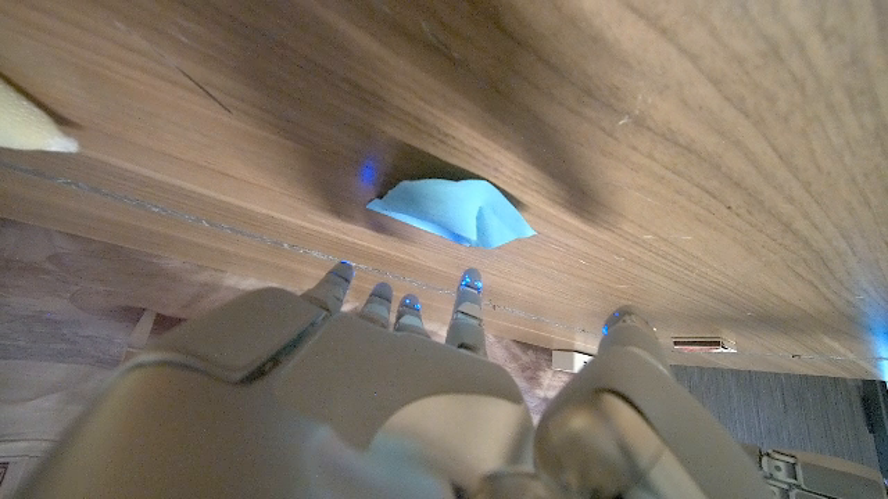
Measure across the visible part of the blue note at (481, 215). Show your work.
Real span ≈ 7.2 cm
Edges: (398, 184), (532, 235)
Span in the image = √((532 − 398)² + (235 − 184)²) = 143 px
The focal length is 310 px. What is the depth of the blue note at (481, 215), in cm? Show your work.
Depth = focal length × real span ÷ span in the image = 310 × 7.2 ÷ 143 = 15.6 cm
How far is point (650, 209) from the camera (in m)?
0.146
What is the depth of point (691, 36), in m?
0.075
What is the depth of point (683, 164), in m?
0.115
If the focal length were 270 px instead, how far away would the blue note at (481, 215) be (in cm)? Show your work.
Depth = focal length × real span ÷ span in the image = 270 × 7.2 ÷ 143 = 13.6 cm
